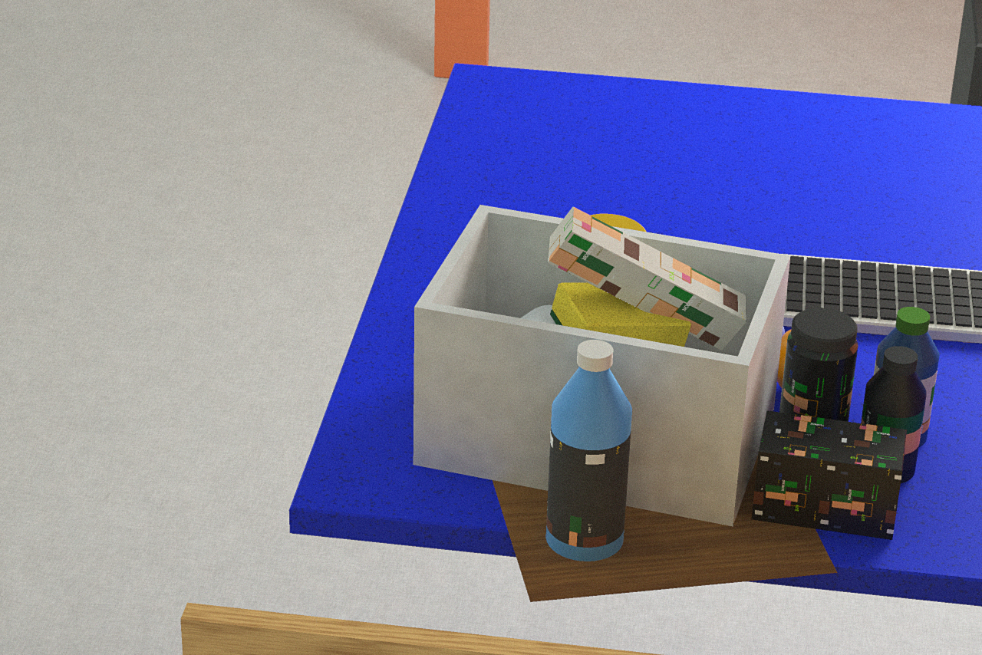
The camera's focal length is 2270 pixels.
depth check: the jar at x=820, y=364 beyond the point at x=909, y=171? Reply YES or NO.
NO.
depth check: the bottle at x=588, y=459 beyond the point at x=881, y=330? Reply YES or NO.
NO.
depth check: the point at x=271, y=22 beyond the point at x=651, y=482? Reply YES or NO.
YES.
